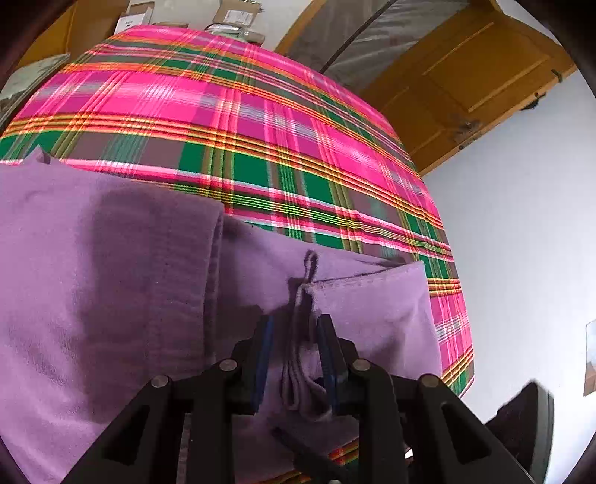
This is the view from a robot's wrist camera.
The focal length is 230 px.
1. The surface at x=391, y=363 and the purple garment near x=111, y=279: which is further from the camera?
The surface at x=391, y=363
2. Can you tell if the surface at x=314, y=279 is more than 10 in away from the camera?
No
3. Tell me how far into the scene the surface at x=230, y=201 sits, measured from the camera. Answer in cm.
About 17.3 cm
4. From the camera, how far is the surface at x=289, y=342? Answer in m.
About 0.136 m
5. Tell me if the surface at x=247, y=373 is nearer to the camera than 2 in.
No
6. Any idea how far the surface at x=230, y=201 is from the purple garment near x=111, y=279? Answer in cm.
About 11.2 cm
